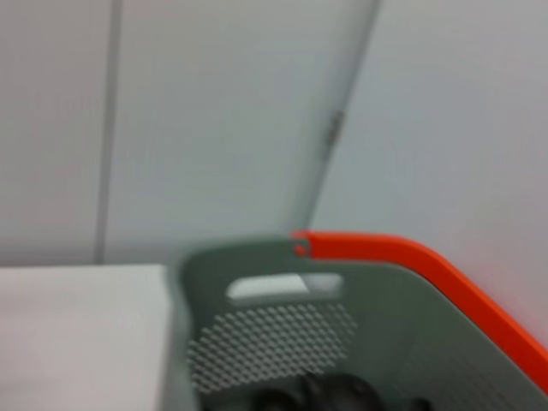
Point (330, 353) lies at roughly 0.504 metres from the camera.
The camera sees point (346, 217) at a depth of 0.645 metres.
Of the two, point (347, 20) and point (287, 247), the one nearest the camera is point (287, 247).
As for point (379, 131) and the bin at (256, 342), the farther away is point (379, 131).
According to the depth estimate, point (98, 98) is 0.518 metres from the camera.
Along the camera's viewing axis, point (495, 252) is 0.440 metres out.
